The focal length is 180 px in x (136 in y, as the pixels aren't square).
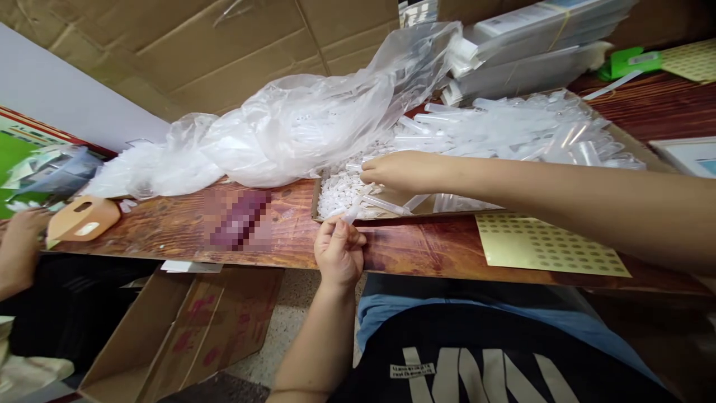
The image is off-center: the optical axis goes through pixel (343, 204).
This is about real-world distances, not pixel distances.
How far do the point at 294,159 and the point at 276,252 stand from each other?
227mm

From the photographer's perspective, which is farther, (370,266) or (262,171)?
(262,171)

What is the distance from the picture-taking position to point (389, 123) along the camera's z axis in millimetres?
351

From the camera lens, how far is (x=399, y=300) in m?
0.35

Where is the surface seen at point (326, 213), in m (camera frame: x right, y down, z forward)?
(-0.032, 0.022, 0.328)

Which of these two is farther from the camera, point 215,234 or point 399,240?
point 215,234

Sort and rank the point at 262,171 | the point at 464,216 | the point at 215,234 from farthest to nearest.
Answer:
the point at 215,234 > the point at 262,171 > the point at 464,216

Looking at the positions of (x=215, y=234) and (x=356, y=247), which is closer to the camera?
(x=356, y=247)

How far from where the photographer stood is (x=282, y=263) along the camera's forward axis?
315 mm

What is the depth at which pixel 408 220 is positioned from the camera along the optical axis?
28.4cm

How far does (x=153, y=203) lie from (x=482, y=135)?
0.89 meters

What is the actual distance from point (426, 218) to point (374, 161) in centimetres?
14.5

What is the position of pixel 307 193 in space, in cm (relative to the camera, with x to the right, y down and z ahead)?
(-7.7, -3.1, 38.9)

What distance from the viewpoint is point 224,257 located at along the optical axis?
36.2 centimetres

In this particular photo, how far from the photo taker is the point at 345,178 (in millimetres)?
359

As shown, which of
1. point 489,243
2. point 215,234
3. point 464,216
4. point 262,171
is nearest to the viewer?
point 489,243

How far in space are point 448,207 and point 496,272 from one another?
11.9 cm

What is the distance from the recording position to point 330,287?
225 millimetres

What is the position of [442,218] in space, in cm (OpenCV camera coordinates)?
(15.4, 2.9, 27.7)

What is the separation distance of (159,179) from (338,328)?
66.0 cm

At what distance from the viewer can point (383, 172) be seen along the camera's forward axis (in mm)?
214

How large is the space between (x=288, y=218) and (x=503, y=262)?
13.79 inches

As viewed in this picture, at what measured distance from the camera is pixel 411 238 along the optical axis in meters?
0.27
